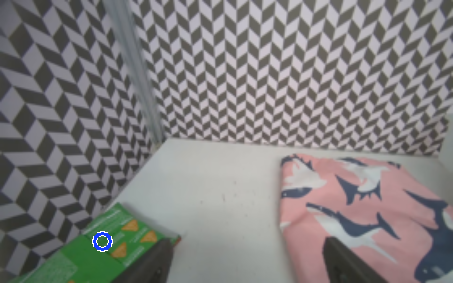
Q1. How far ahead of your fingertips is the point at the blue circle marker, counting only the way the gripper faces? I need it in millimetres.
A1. 82 mm in the pointing direction.

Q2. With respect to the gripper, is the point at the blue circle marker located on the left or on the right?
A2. The answer is left.

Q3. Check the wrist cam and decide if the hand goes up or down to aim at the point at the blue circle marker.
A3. Direction: down.

